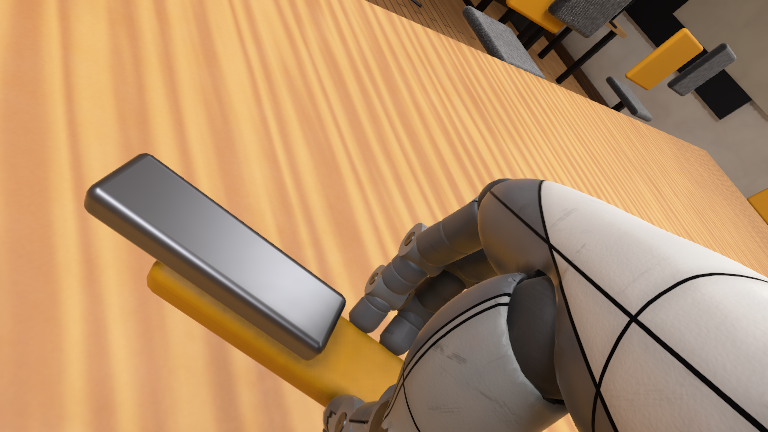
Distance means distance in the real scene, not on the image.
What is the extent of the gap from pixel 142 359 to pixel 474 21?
2284 mm

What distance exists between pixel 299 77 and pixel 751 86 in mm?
5272

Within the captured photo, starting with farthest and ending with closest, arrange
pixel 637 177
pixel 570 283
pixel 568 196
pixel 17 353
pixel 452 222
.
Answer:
pixel 637 177, pixel 17 353, pixel 452 222, pixel 568 196, pixel 570 283

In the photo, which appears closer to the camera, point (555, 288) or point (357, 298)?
point (555, 288)

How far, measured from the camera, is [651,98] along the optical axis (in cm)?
490.7

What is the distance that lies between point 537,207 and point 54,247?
34.4 centimetres

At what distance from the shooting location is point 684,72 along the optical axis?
3.393 meters

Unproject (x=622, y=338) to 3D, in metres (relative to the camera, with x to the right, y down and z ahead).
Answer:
(0.034, 0.018, 0.062)

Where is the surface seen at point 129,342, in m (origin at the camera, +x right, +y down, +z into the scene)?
(-0.181, 0.090, 0.305)

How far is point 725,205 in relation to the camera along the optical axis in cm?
220.4

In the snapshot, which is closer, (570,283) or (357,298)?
(570,283)

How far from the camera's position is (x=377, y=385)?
7.14 inches

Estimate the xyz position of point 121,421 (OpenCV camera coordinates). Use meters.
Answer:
(-0.170, 0.133, 0.278)

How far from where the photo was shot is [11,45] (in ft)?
1.229

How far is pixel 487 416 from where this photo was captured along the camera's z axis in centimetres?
8.4

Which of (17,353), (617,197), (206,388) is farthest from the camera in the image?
(617,197)

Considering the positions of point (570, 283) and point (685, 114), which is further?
point (685, 114)

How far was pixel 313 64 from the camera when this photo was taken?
642 mm

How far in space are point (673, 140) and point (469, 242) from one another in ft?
8.996

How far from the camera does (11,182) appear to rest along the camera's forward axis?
0.316 metres

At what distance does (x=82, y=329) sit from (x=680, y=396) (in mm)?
345

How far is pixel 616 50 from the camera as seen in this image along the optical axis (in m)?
5.177

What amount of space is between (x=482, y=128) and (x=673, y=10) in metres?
5.223
